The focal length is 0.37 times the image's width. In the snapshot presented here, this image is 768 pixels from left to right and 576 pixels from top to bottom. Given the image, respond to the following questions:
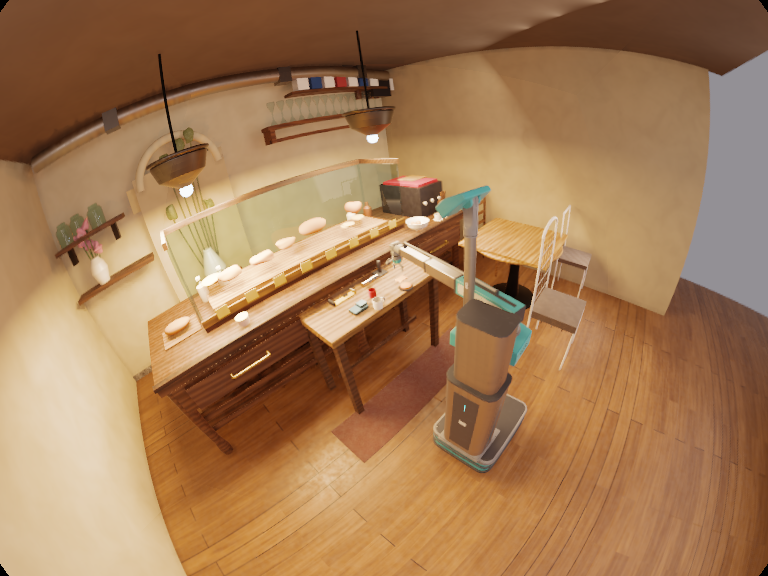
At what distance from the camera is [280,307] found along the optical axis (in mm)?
1949

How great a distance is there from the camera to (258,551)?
118.9 cm

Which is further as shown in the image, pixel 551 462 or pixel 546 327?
pixel 546 327

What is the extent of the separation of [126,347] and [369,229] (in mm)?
3327

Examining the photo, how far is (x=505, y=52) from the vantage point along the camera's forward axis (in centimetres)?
238.5

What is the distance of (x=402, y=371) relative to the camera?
2.522m

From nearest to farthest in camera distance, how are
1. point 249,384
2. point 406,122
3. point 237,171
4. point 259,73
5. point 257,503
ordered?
1. point 257,503
2. point 249,384
3. point 259,73
4. point 237,171
5. point 406,122

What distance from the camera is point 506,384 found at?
1191mm

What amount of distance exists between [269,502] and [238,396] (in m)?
0.861

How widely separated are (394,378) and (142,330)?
3.081m

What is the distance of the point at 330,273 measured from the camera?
7.482ft

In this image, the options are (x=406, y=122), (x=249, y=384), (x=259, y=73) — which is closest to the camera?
(x=249, y=384)

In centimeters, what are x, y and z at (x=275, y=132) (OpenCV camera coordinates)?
(-139.8, -200.4, 311.5)

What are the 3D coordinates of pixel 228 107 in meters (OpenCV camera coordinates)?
(-1.847, -2.144, 2.559)

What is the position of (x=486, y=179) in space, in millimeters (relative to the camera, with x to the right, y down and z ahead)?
(1413, -1496, 3564)

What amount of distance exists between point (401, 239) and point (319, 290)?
3.366 feet

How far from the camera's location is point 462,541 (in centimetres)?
120.9

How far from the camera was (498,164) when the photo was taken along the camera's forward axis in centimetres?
332.1

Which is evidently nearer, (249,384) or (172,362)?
(172,362)

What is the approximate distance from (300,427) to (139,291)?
247.4 cm

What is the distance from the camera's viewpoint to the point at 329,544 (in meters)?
1.273

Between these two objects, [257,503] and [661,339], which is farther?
[661,339]

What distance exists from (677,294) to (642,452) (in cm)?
290.2
